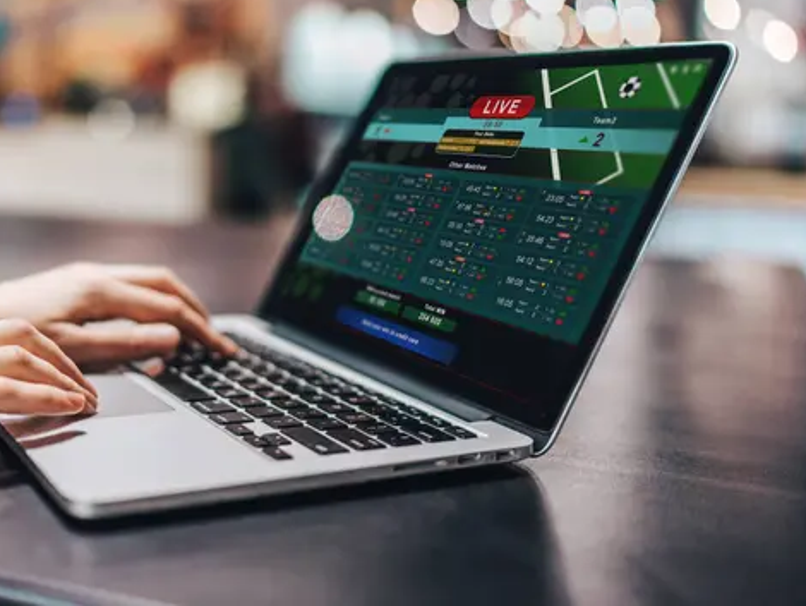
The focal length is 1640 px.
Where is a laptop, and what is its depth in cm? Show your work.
Position in the image: (414, 290)
Opposite edges: (79, 517), (733, 59)
Size in the image = sqrt((733 - 79)^2 + (517 - 59)^2) = 798 px
True size ≈ 39.0 cm
Distance = focal length * true size / size in the image = 1640 * 39.0 / 798 = 80.2 cm
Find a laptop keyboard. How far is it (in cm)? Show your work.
Position in the image: (295, 404)
Opposite edges: (158, 376), (474, 435)
Size in the image = sqrt((474 - 158)^2 + (435 - 376)^2) = 321 px
True size ≈ 15.2 cm
Distance = focal length * true size / size in the image = 1640 * 15.2 / 321 = 77.7 cm
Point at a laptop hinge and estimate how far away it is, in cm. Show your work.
Position in the image: (383, 375)
Opposite edges: (270, 325), (489, 419)
Size in the image = sqrt((489 - 270)^2 + (419 - 325)^2) = 238 px
True size ≈ 12.1 cm
Distance = focal length * true size / size in the image = 1640 * 12.1 / 238 = 83.4 cm
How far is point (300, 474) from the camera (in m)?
0.678
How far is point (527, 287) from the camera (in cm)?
79.0
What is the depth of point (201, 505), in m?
0.666
